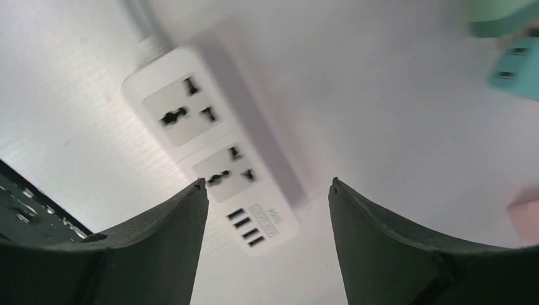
[request] How much does the wrist need to advance for the fingertips to be even with the white power strip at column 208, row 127? A rough figure will do.
[reply] ~0.04 m
[request] Is the white power strip located on the left relative to the gripper in this image? Reply YES or NO.
[reply] YES
